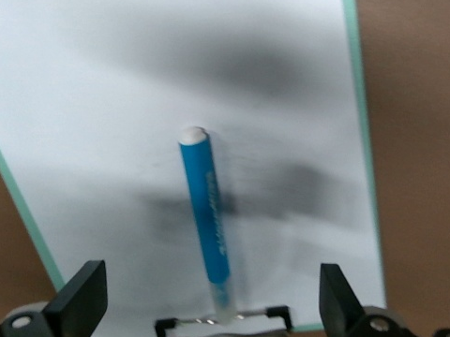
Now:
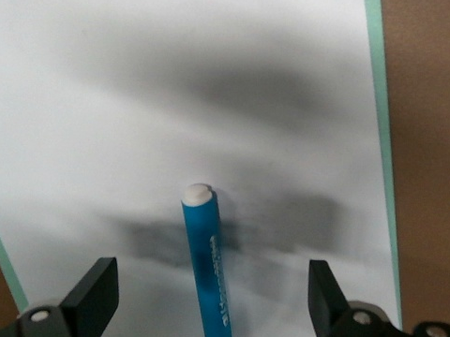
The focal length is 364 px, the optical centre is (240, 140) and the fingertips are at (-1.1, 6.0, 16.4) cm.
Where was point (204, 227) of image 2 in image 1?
[199, 164]
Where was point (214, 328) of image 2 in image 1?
[212, 257]
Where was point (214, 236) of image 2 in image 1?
[209, 172]
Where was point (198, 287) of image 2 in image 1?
[197, 225]
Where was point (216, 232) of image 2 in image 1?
[210, 169]
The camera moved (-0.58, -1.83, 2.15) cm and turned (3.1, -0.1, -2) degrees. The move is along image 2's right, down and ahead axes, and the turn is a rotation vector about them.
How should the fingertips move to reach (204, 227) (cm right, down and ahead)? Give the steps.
In image 1: (199, 164)
Lens distortion: small
Corrected for the turn = (199, 164) rotated by (-3.1, 0.1, 2) degrees = (198, 182)
Shift in y = 182 - 227 = -45 px
Pixels from centre = 182 - 140 = 42 px
Depth = (focal length × move down - pixels from centre × move ahead) / shift = (364 × (-1.83) - 42 × 2.15) / (-45) = (-666.12 - 90.3) / (-45) = -756.42 / (-45) = 16.8 cm
Right of the camera = (x - centre x) × depth / focal length = (204 - 240) × 16.8 / 364 = -1.7 cm
Down from the camera = (y - centre y) × depth / focal length = (227 - 140) × 16.8 / 364 = 4.0 cm
Offset = (right, down, depth) - fingertips = (-1.7, 4.0, 16.8) - (-1.1, 6.0, 16.4) = (-0.6, -2.0, 0.4) cm
Would closing now pinch that exact spot? no
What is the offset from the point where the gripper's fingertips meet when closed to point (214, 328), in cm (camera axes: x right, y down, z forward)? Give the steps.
In image 1: (212, 257)
Lens distortion: small
Corrected for the turn = (212, 257) rotated by (-3.1, 0.1, 2) degrees = (208, 278)
Shift in y = 278 - 328 = -50 px
Pixels from centre = 278 - 140 = 138 px
Depth = (focal length × move down - pixels from centre × move ahead) / shift = (364 × (-1.83) - 138 × 2.15) / (-50) = (-666.12 - 296.7) / (-50) = -962.82 / (-50) = 19.3 cm
Right of the camera = (x - centre x) × depth / focal length = (214 - 240) × 19.3 / 364 = -1.4 cm
Down from the camera = (y - centre y) × depth / focal length = (328 - 140) × 19.3 / 364 = 10.0 cm
Offset = (right, down, depth) - fingertips = (-1.4, 10.0, 19.3) - (-1.1, 6.0, 16.4) = (-0.3, 4.0, 2.9) cm
Would closing now pinch that exact spot? no
